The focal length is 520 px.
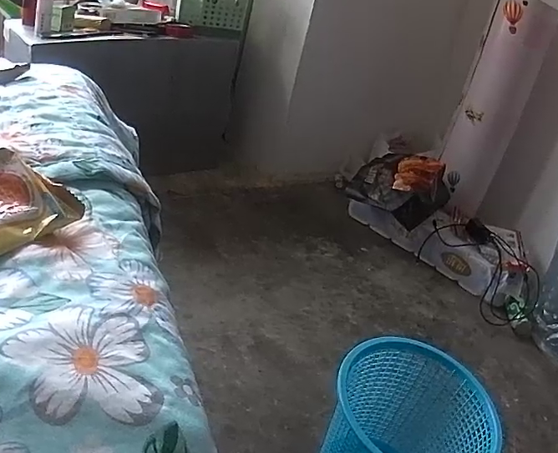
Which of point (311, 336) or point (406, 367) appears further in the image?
point (311, 336)

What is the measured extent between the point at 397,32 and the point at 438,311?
0.847 m

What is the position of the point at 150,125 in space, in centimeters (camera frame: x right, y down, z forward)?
(-33.1, -27.9, 133.5)

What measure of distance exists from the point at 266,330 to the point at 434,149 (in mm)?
966

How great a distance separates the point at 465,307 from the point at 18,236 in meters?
1.205

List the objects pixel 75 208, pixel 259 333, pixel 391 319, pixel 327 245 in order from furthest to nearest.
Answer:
pixel 327 245 > pixel 391 319 > pixel 259 333 > pixel 75 208

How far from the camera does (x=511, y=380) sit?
42.58 inches

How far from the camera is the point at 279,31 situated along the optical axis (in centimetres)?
141.2

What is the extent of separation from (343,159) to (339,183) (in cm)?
8.9

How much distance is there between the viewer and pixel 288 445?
78.5 centimetres

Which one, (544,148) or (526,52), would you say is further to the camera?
(544,148)

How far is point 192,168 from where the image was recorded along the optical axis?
4.944ft

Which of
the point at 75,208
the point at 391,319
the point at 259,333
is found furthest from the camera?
the point at 391,319

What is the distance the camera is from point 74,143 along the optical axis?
392 mm

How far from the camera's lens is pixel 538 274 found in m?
1.372

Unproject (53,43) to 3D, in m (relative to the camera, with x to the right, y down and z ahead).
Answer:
(-0.486, -0.443, 1.050)

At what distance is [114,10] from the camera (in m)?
1.212

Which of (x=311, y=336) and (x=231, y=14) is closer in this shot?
(x=311, y=336)

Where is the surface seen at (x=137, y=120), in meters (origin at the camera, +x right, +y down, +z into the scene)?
(-0.358, -0.288, 1.299)

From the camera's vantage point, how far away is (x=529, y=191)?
4.850 feet

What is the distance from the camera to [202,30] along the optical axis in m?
1.330

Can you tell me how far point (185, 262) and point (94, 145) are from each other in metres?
0.743

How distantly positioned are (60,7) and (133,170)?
37.08 inches
